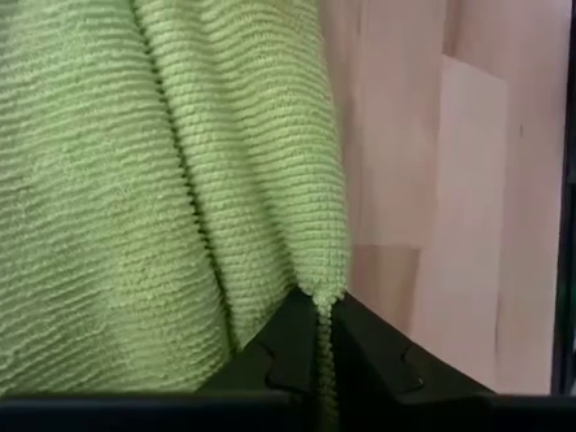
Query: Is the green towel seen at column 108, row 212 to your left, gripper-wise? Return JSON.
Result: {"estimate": true}
